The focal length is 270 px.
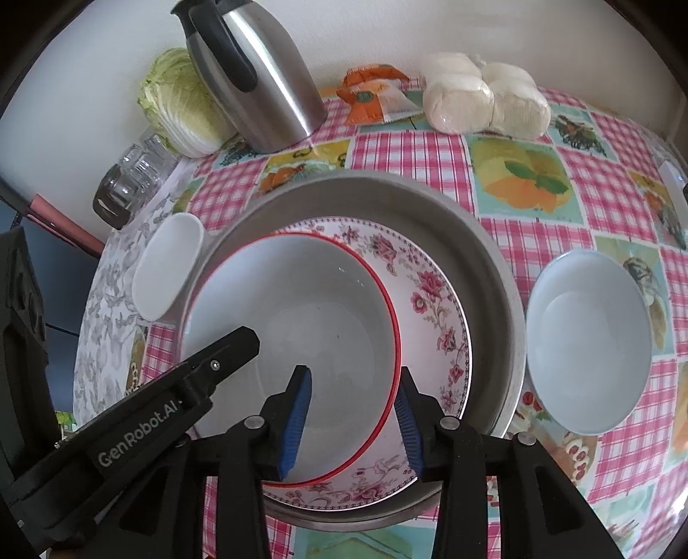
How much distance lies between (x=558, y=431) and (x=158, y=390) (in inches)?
9.25

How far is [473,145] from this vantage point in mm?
222

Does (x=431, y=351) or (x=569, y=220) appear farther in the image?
(x=569, y=220)

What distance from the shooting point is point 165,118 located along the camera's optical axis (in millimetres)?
243

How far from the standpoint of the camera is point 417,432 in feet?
0.24

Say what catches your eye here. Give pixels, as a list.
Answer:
- plain white wall (430, 34)

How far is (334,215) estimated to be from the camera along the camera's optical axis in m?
0.19

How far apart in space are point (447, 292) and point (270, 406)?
0.10 m

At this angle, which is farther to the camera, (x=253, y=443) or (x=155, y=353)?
(x=155, y=353)

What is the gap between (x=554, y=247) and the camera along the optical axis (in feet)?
0.57

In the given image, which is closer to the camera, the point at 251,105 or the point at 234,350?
the point at 234,350

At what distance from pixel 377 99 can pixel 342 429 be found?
32.1 centimetres

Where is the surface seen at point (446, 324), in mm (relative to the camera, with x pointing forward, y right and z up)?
(137, 53, -12)

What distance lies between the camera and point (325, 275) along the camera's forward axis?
0.443ft

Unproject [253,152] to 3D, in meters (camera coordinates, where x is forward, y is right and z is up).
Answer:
(0.330, -0.143, 0.225)

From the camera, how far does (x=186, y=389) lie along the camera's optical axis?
0.07 meters

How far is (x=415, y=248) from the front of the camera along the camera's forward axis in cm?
14.2

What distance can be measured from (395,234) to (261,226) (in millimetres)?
110
